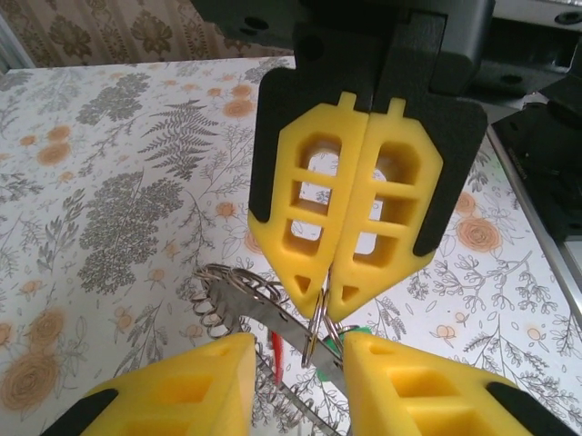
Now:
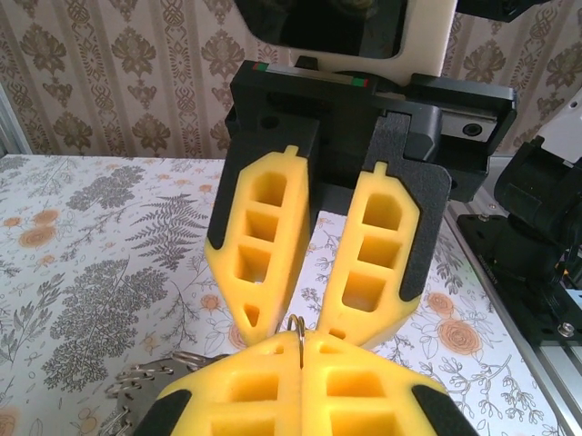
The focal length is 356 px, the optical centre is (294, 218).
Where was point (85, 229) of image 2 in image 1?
[97, 143]
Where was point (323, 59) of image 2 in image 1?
out of view
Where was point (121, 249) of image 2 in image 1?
[135, 161]
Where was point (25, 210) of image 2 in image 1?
[38, 127]
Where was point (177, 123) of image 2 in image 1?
[178, 20]
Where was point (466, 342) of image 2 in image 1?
[486, 240]
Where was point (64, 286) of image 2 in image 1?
[85, 201]
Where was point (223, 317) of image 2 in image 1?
[238, 223]
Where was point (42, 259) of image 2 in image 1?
[61, 175]
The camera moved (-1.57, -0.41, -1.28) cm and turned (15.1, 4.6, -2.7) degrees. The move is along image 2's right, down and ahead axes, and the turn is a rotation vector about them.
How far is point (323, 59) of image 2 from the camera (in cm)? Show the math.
Same point in image 1: out of view, so can't triangulate
Estimated depth ≈ 12.7 cm
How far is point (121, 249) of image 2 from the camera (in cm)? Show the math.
Same point in image 1: (135, 161)
Lens distortion: small
Corrected for the turn = (135, 161) rotated by (-15.1, -4.6, 2.7) degrees = (102, 247)
Parallax in x = 102 − 121 = -19 px
Pixels from centre = 102 − 294 = -192 px
Depth = (focal length × move right − pixels from centre × move ahead) / parallax = (356 × (-1.57) − (-192) × (-1.28)) / (-19) = (-558.92 − 245.76) / (-19) = -804.68 / (-19) = 42.4 cm
